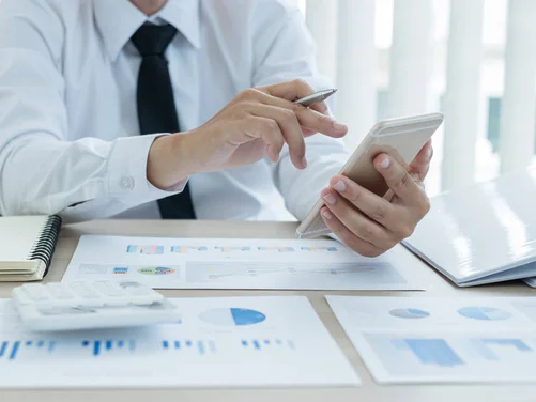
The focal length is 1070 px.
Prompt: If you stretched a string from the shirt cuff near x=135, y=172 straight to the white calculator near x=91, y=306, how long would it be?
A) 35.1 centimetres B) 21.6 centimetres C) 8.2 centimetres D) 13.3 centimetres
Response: A) 35.1 centimetres

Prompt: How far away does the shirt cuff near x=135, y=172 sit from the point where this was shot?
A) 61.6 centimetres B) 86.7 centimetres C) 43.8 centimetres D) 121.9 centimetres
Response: D) 121.9 centimetres

